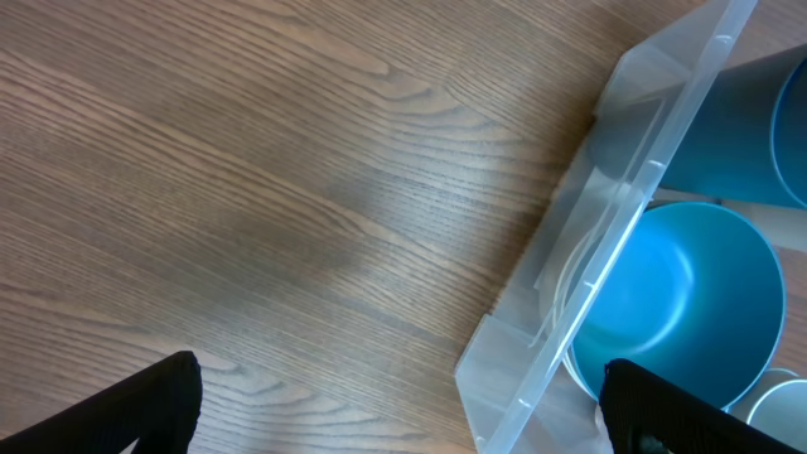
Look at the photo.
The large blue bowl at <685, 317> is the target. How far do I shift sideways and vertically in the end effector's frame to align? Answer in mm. Right: 248 mm, down: 156 mm
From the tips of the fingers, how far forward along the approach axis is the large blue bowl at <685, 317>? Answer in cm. 21.7 cm
